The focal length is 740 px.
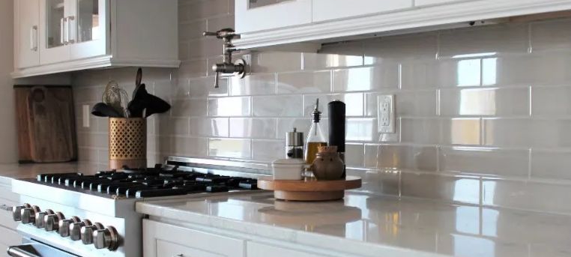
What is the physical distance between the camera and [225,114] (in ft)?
9.68

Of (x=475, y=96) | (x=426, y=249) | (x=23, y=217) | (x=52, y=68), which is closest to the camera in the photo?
(x=426, y=249)

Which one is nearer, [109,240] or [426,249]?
[426,249]

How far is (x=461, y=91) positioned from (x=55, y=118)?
8.63 feet

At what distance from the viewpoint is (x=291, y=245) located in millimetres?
1617

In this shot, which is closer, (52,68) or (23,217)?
(23,217)

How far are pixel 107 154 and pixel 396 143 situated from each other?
1.97 m

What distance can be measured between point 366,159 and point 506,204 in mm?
532

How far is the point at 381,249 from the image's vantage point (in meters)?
1.39

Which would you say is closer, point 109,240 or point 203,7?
point 109,240

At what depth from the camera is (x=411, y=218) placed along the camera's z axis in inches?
68.6

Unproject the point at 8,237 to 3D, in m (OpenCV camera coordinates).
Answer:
(-1.15, 0.45, 3.09)

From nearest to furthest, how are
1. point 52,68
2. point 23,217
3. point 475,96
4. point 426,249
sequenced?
1. point 426,249
2. point 475,96
3. point 23,217
4. point 52,68

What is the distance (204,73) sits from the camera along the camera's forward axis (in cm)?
306

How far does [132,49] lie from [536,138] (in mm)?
1815

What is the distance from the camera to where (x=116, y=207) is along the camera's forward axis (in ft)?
6.97

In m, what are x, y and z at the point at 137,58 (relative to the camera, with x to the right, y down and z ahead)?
(-0.62, -0.29, 3.11)

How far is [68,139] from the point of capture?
4.02 metres

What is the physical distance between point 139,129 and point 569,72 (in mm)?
1959

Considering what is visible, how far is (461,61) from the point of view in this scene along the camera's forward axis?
2.03 m

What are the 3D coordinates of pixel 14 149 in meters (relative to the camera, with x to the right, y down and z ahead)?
(-1.46, 0.11, 4.00)

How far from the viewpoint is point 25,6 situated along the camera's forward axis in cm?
383

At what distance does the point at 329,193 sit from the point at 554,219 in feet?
2.06
